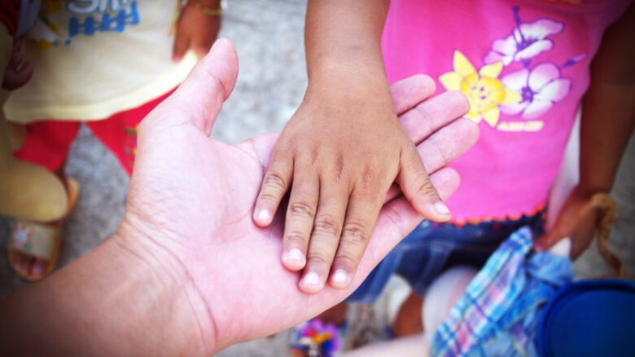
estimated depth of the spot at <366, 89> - 0.38 m
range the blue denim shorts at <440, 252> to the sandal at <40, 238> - 0.43 m
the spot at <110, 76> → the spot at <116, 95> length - 0.02 m
